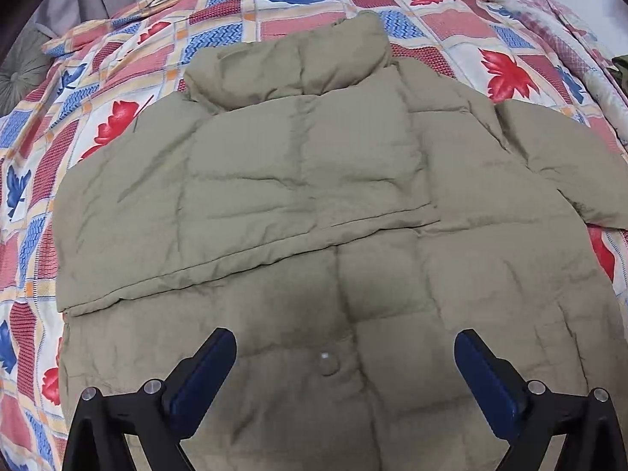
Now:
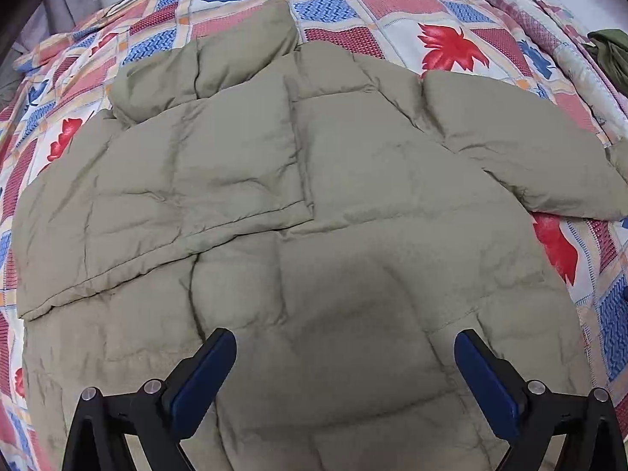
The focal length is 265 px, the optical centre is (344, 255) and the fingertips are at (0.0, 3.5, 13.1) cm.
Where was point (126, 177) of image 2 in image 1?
[236, 162]
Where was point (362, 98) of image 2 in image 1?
[460, 118]
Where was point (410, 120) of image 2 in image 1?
[499, 143]
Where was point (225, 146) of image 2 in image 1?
[356, 145]
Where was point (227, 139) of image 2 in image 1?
[357, 138]
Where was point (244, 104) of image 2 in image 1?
[365, 107]
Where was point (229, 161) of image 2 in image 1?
[363, 160]
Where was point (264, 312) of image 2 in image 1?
[415, 300]
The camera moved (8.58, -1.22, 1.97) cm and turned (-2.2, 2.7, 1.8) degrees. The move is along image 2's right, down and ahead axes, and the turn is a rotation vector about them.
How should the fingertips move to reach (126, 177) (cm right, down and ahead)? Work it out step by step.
In image 1: (236, 162)
Lens distortion: too large to triangulate
Depth by eye ≈ 15.7 cm
Right of the camera ≈ -18.0 cm
Down from the camera ≈ -6.4 cm
From the fingertips = (right, down, depth) - fingertips = (-18.0, -6.4, 15.7) - (0.0, 3.5, 13.1) = (-18.0, -9.9, 2.6) cm
Is that point where the fingertips would close? no
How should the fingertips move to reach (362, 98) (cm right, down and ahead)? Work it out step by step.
In image 1: (460, 118)
Lens distortion: too large to triangulate
Depth by eye ≈ 19.6 cm
Right of the camera ≈ 1.5 cm
Down from the camera ≈ -13.3 cm
From the fingertips = (right, down, depth) - fingertips = (1.5, -13.3, 19.6) - (0.0, 3.5, 13.1) = (1.5, -16.8, 6.5) cm
Is that point where the fingertips would close? no
